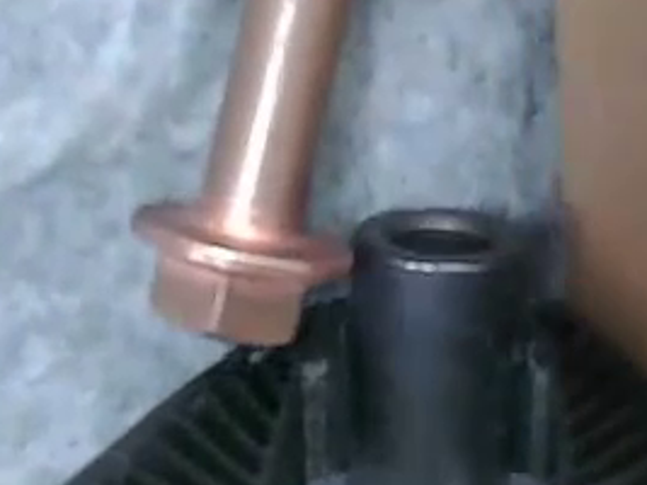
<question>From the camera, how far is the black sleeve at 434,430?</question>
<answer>0.116 metres.</answer>
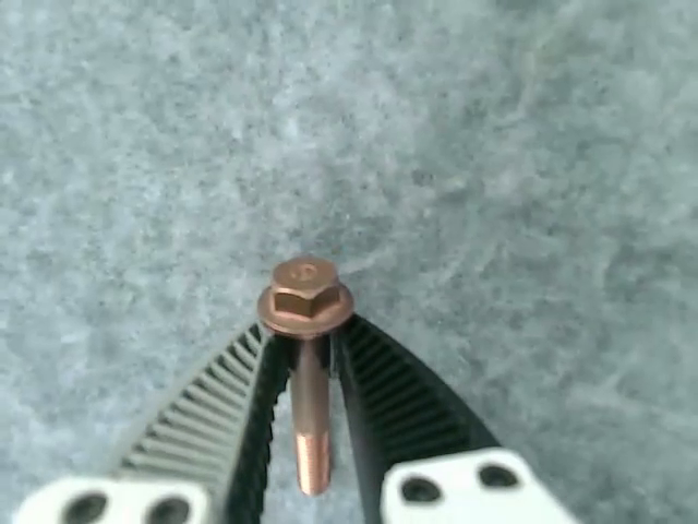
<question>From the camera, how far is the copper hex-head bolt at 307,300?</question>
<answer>0.107 metres.</answer>
